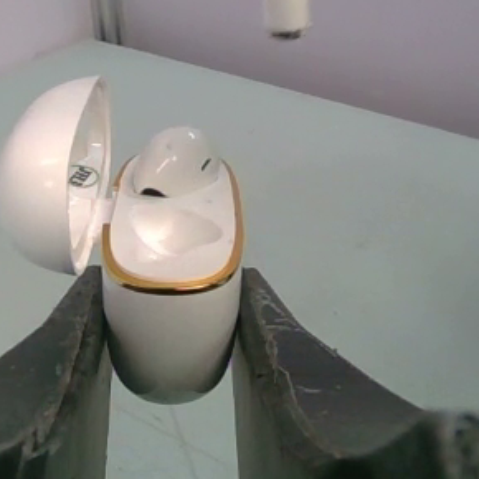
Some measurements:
Q1. I'm curious how wide the white earbud @ 179,162 is.
A1. 1.5cm

Q2. Which is further into the scene, the white earbud @ 179,162 or the lid @ 53,165?
A2. the white earbud

Q3. Could you estimate how far the charging case @ 169,240 is from the camera?
A3. 11.2cm

